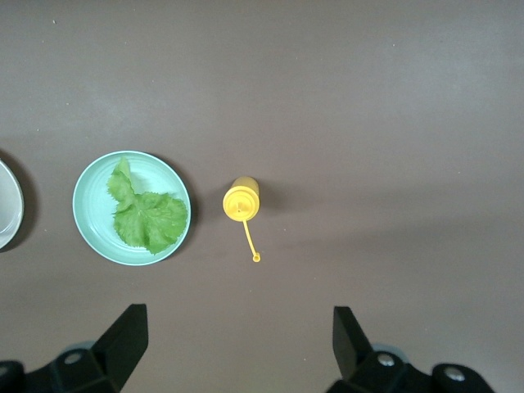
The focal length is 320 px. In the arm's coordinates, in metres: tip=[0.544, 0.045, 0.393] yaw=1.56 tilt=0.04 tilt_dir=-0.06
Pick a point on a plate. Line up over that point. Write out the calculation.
Plate: at (151, 175)
Going straight down, the gripper lands at: (254, 214)
Gap right in the image ≈ -0.177 m
Gap up in the image ≈ 0.041 m
Image right, in the arm's axes = (cos(yaw), sin(yaw)) = (cos(1.56), sin(1.56)) = (0.011, 1.000)
Image up, in the arm's axes = (-sin(yaw), cos(yaw)) = (-1.000, 0.011)
Move = gap right × image right + gap up × image up = -0.177 × (0.011, 1.000) + 0.041 × (-1.000, 0.011) = (-0.043, -0.177) m
Goal = tip + move = (0.544, 0.045) + (-0.043, -0.177) = (0.501, -0.132) m
Length of the move = √((-0.043)² + (-0.177)²) = 0.182 m
Lined up to begin with (within 0.02 m)? 0.182 ≥ 0.02, so no
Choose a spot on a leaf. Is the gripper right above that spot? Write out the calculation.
Leaf: at (150, 219)
Going straight down, the gripper lands at: (254, 214)
Gap right in the image ≈ -0.182 m
Gap up in the image ≈ -0.033 m
Image right, in the arm's axes = (cos(yaw), sin(yaw)) = (cos(1.56), sin(1.56)) = (0.011, 1.000)
Image up, in the arm's axes = (-sin(yaw), cos(yaw)) = (-1.000, 0.011)
Move = gap right × image right + gap up × image up = -0.182 × (0.011, 1.000) + (-0.033) × (-1.000, 0.011) = (0.031, -0.182) m
Goal = tip + move = (0.544, 0.045) + (0.031, -0.182) = (0.575, -0.137) m
Length of the move = √(0.031² + (-0.182)²) = 0.185 m
Lined up (within 0.02 m)? 0.185 ≥ 0.02, so no
